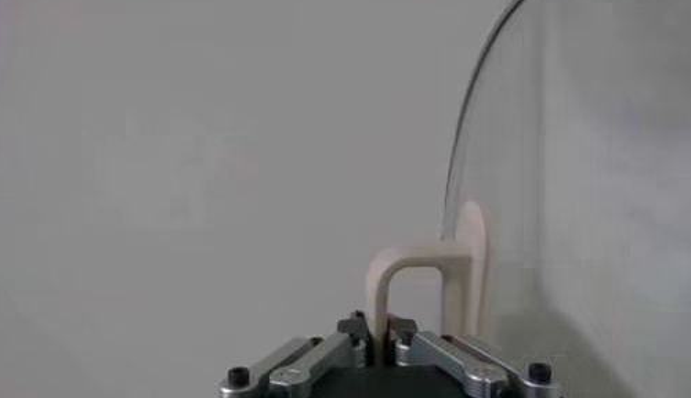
Judging by eye, pixel <36, 268> is 0.51 m from the camera.
Relative to the camera, pixel <17, 86> sits at a depth of 0.49 m.
The distance from the camera to pixel <46, 187> is 0.51 m.
The range from the camera to pixel <279, 288> is 0.51 m.
The Euclidean distance from pixel <279, 288> to pixel <46, 187> measures 0.28 m.
